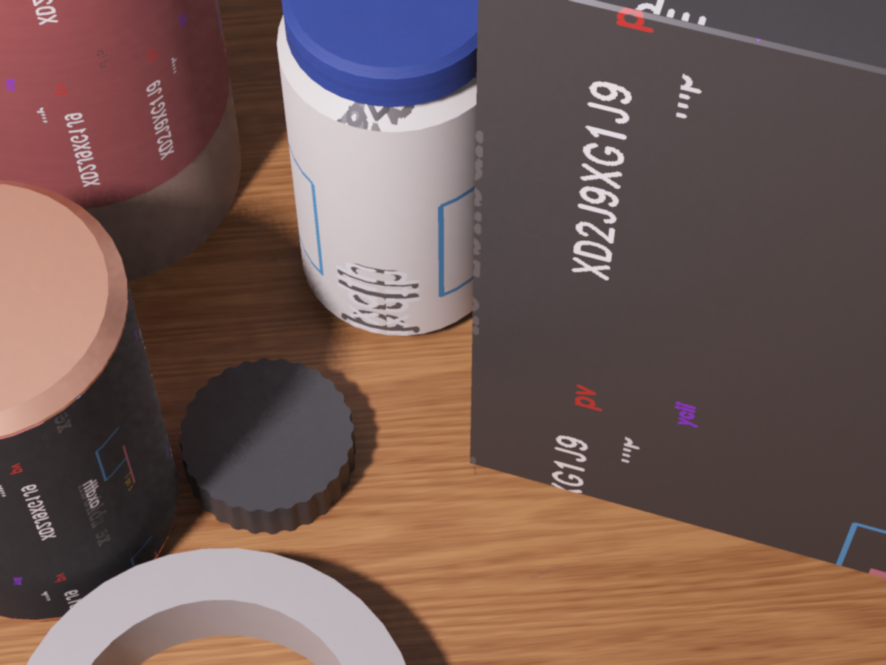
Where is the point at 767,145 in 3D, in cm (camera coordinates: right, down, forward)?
(6.7, -3.8, 40.2)

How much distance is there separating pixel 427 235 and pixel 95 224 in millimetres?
100

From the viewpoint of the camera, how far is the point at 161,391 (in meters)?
0.575

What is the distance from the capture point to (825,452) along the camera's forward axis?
0.497 metres

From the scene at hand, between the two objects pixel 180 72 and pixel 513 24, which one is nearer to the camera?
pixel 513 24

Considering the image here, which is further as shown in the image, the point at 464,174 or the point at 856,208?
the point at 464,174

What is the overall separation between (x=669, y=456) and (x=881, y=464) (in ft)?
0.191

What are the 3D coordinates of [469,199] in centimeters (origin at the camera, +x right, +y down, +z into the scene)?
(0.7, -3.6, 53.2)

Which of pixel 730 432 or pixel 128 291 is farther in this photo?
pixel 730 432

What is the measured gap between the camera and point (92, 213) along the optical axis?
22.18 inches

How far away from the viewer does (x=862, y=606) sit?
53.9 centimetres

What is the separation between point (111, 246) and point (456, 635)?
0.481ft

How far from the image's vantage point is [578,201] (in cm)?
43.9

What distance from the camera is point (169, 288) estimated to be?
0.594m

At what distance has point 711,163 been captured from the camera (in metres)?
0.413

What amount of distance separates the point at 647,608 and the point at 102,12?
0.710ft

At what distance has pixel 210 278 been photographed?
59.6 centimetres
